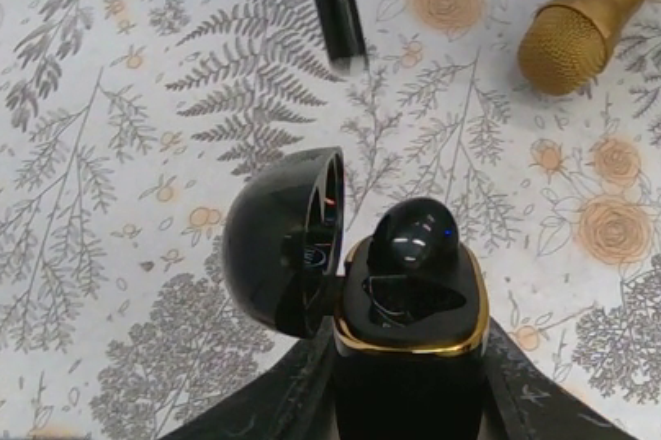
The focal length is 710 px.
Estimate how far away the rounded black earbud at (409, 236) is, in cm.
11.8
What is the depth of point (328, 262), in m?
0.106
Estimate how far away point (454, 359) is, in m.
0.095
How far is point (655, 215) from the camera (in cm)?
38.6
